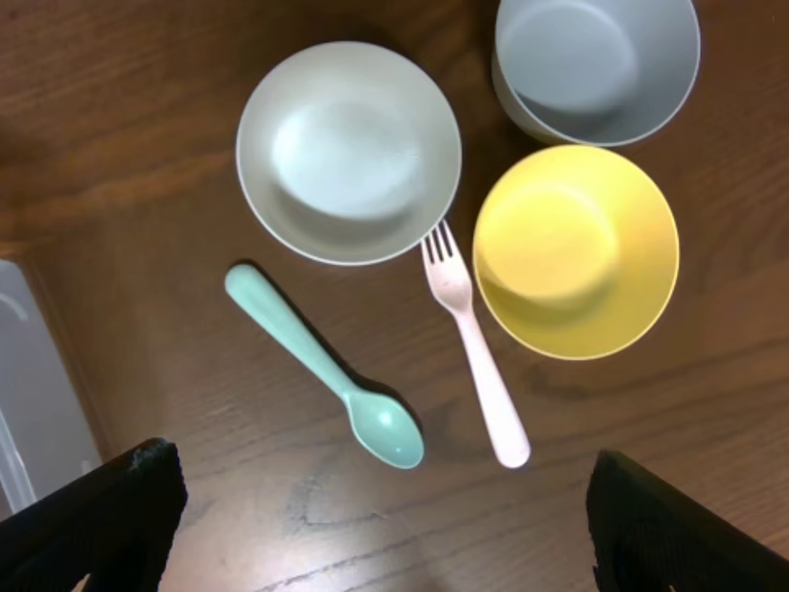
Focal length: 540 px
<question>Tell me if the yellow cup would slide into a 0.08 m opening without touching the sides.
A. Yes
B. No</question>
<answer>B</answer>
